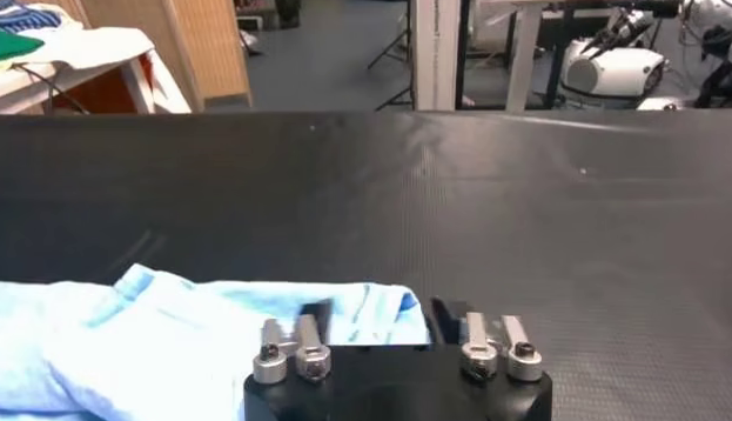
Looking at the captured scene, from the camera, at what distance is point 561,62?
6.486 ft

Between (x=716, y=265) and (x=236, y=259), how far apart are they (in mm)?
331

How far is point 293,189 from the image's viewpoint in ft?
1.169

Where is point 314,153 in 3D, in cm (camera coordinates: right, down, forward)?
(-5.4, -6.0, 40.8)

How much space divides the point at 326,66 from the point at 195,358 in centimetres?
343.8

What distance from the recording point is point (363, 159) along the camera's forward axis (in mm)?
392

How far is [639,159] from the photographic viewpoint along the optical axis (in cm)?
35.7

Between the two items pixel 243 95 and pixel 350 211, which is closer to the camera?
pixel 350 211

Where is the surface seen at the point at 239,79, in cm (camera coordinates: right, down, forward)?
(-83.2, -85.7, 253.9)

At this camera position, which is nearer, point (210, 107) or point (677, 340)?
point (677, 340)

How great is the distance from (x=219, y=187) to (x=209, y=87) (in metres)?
2.419

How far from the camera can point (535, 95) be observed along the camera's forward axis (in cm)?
243.0

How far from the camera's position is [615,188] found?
0.325 meters

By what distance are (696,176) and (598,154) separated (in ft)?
0.251

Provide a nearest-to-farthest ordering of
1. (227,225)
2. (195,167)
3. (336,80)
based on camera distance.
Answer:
1. (227,225)
2. (195,167)
3. (336,80)

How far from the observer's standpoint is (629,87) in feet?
7.624

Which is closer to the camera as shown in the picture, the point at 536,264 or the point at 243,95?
the point at 536,264

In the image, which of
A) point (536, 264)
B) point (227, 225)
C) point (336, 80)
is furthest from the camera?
point (336, 80)

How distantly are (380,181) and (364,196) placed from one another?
2.6 centimetres

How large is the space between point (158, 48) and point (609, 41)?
215.2 centimetres

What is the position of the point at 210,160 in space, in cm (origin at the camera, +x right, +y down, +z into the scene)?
(-16.5, -5.3, 41.2)

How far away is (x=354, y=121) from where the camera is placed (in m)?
0.459

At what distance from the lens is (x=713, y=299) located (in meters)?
0.233
